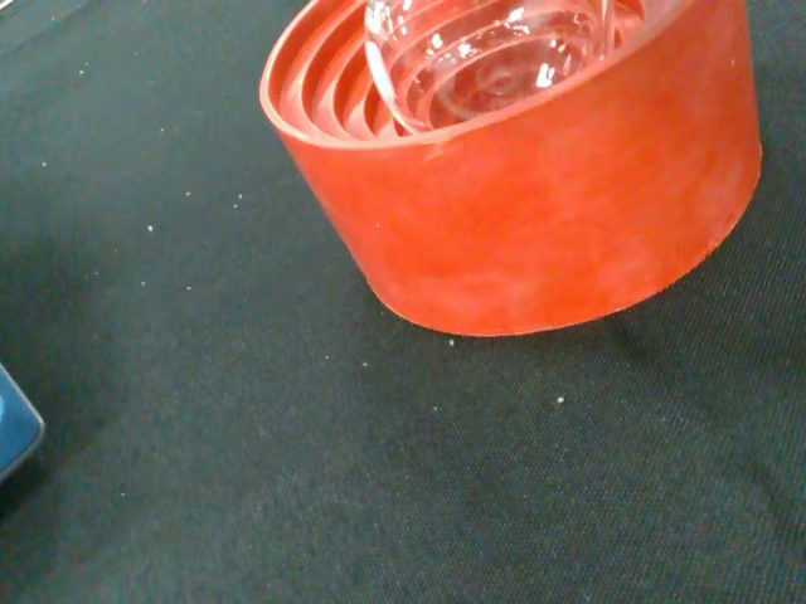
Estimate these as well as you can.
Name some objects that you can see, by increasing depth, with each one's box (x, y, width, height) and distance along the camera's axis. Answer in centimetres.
- clear round glass flask: [365, 0, 250, 132]; 15.2 cm
- blue box: [0, 365, 45, 117]; 16.6 cm

